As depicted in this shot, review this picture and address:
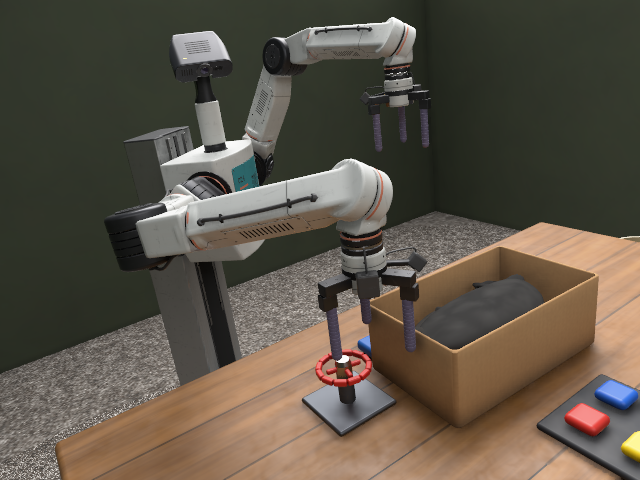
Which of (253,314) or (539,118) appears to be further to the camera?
(539,118)

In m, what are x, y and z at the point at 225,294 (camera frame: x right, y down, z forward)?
(-0.325, 0.187, 1.700)

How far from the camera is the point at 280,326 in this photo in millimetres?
2710

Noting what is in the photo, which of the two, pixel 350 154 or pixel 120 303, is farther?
pixel 350 154

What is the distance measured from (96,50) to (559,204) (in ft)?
9.51

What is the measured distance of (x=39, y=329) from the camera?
105.79 inches

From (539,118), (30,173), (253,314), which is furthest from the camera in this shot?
(539,118)

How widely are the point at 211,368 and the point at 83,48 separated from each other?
1.88 metres

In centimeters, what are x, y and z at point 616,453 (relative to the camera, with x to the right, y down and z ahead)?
(40.0, 28.8, 66.7)

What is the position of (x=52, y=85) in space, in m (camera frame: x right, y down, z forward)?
(-1.337, -0.772, 2.473)

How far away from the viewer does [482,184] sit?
3.71 meters

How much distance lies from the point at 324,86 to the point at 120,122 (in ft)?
4.44

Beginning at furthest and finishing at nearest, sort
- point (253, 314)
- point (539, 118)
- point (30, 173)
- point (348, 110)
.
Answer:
point (348, 110)
point (539, 118)
point (253, 314)
point (30, 173)

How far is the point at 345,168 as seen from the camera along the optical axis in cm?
69.9

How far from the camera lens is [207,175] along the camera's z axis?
4.193 ft

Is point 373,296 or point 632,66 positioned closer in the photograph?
point 373,296

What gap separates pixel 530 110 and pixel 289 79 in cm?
228.6

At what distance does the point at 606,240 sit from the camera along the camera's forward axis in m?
1.34

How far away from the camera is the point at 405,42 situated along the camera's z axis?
1.14 m

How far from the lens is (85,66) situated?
8.317 feet

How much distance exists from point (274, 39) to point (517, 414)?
112.8 cm

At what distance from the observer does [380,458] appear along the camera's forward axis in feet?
2.39

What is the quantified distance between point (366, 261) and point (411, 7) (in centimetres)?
341.9
